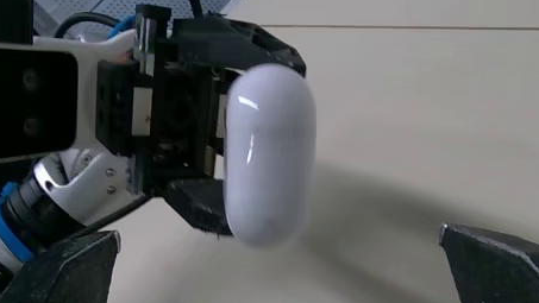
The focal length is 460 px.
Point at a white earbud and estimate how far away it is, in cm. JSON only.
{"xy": [270, 102], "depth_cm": 10.3}
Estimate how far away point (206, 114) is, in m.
0.20
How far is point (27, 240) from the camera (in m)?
0.30
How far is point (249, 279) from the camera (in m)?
0.31
